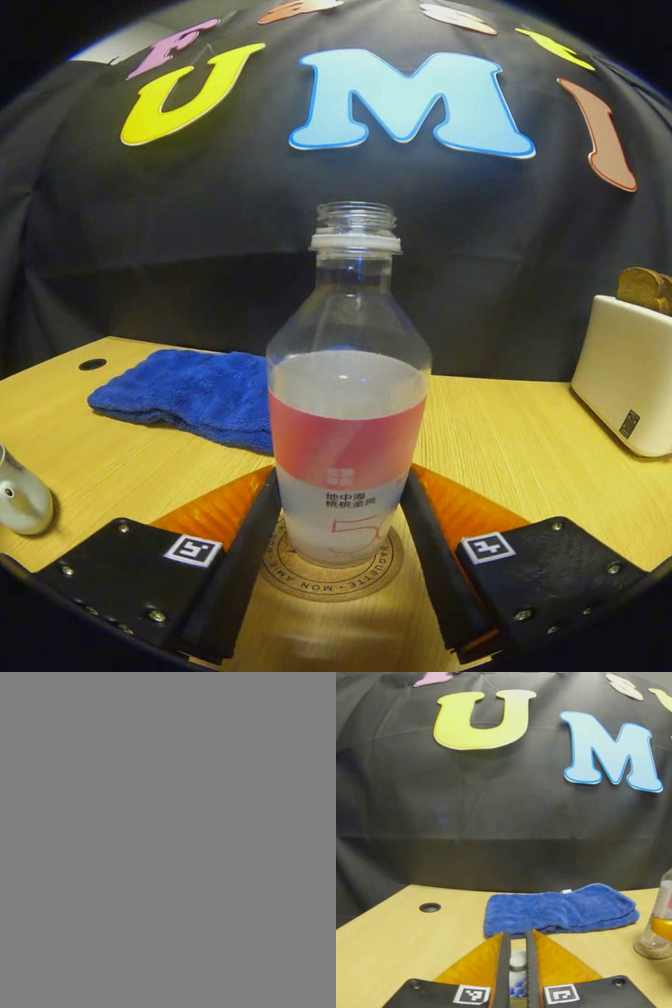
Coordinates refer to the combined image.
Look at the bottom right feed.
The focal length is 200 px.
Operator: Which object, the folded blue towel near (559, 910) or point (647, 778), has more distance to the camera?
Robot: Point (647, 778) is further.
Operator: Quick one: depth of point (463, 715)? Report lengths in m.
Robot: Maybe 0.534 metres.
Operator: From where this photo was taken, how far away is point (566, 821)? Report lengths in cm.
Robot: Roughly 56.7 centimetres from the viewpoint.
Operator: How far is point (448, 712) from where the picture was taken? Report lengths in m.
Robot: 0.532 metres from the camera.
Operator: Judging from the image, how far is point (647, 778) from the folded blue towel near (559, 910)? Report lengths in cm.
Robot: 58.9 centimetres
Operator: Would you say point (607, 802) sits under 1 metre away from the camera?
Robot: Yep
